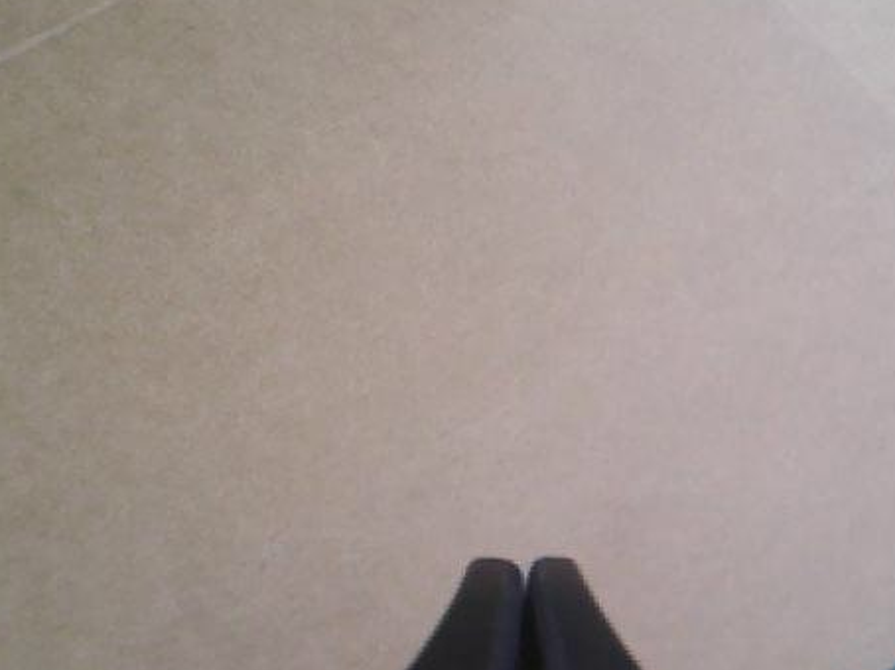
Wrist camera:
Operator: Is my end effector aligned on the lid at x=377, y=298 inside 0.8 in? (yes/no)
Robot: No
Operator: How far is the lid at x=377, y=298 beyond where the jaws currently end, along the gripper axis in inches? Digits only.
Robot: 6.3
